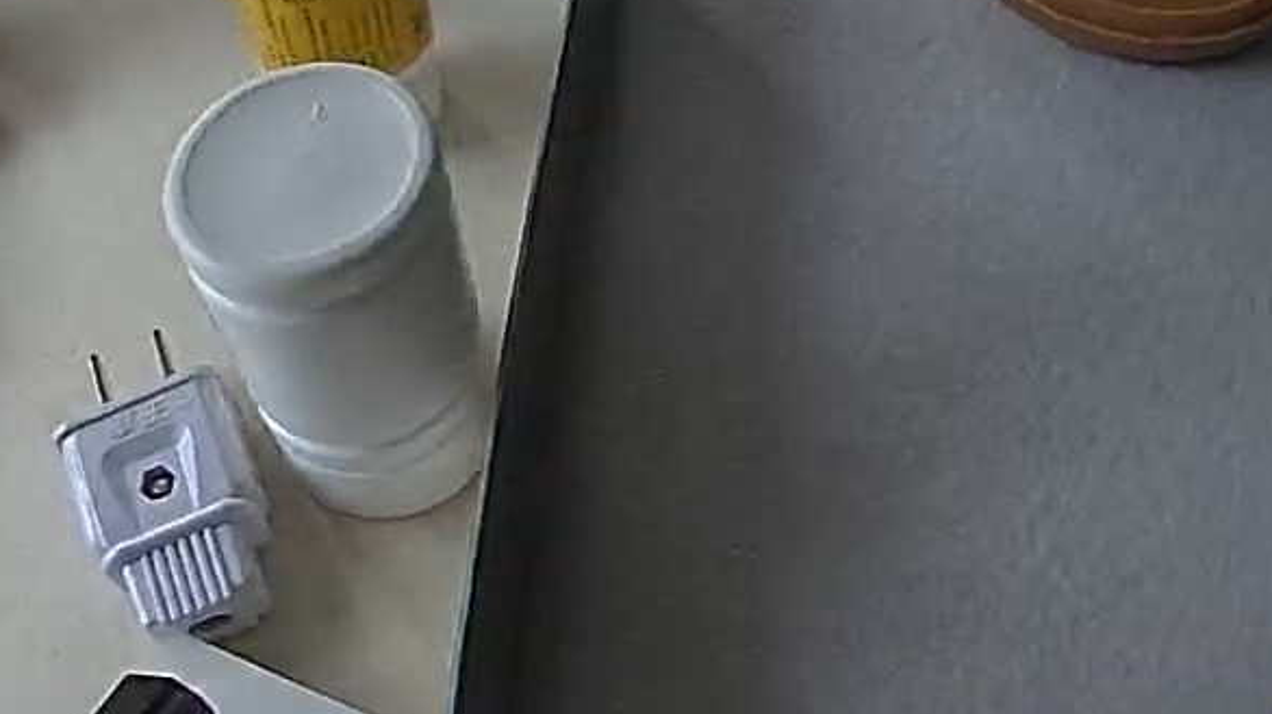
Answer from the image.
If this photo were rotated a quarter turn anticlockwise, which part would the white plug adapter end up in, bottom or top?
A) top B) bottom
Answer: B
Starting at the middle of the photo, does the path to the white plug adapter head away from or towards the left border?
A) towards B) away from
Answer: A
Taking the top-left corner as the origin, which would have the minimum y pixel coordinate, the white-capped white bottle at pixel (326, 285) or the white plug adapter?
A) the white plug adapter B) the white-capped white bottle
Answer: B
